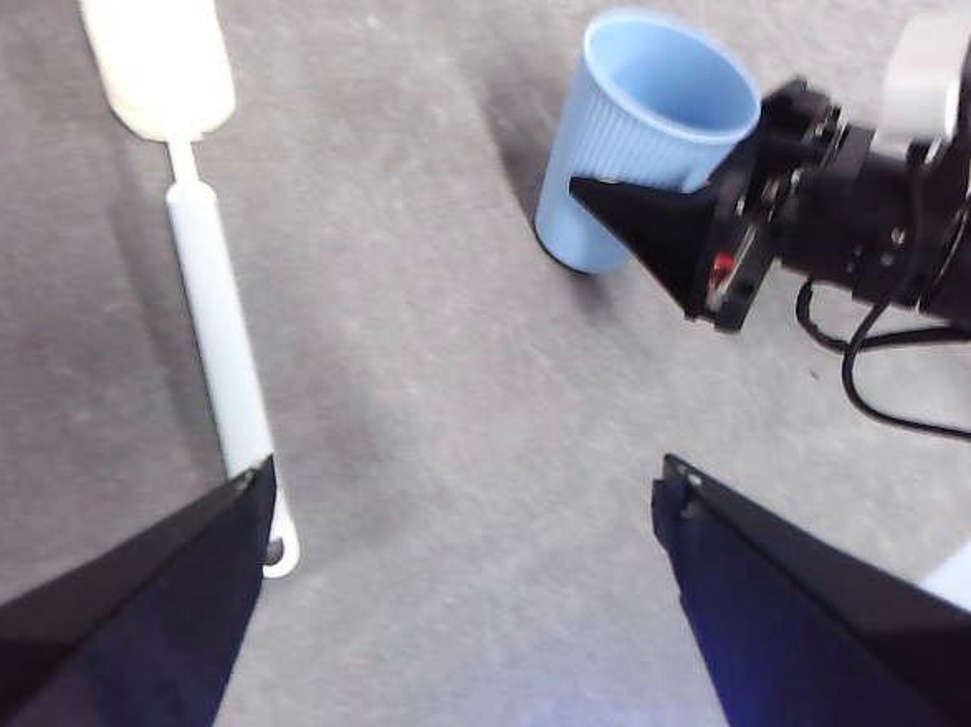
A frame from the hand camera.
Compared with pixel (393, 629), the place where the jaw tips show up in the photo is higher.
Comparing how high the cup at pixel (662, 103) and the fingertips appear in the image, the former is higher.
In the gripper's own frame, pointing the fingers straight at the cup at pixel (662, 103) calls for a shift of 98 millimeters right and 47 millimeters up.
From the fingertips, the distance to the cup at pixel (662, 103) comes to 300 millimeters.
